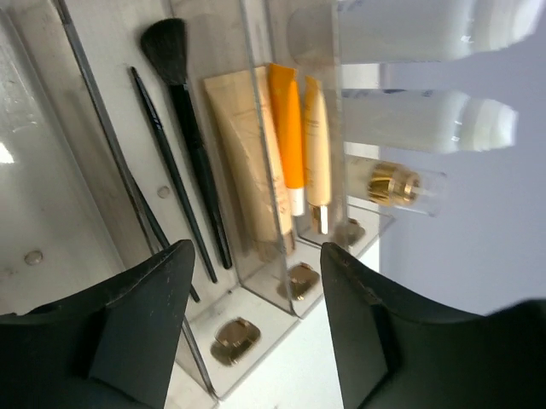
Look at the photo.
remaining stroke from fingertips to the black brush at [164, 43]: 3.9 inches.
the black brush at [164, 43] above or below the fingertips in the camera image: Above.
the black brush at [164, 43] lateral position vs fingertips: Left: 2.0 inches.
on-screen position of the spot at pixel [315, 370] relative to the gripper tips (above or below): Below.
